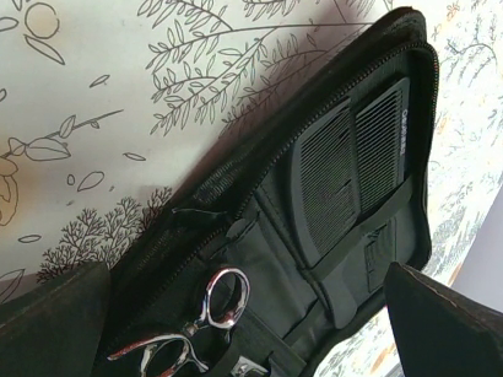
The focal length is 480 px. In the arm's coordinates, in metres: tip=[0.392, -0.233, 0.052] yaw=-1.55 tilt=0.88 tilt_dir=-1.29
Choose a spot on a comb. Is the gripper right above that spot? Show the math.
Comb: at (356, 156)
Going straight down, the gripper lands at: (192, 240)
Error right in the picture ≈ 0.081 m
Error up in the picture ≈ 0.001 m
Picture right, in the arm's axes = (cos(yaw), sin(yaw)) = (cos(-1.55), sin(-1.55)) = (0.021, -1.000)
Picture up, in the arm's axes = (-sin(yaw), cos(yaw)) = (1.000, 0.021)
Move = error right · picture right + error up · picture up = 0.081 · (0.021, -1.000) + 0.001 · (1.000, 0.021) = (0.003, -0.081) m
Goal = tip + move = (0.392, -0.233) + (0.003, -0.081) = (0.395, -0.314) m
Distance to move = √(0.003² + (-0.081)²) = 0.081 m
Lined up (within 0.02 m)? 0.081 ≥ 0.02, so no
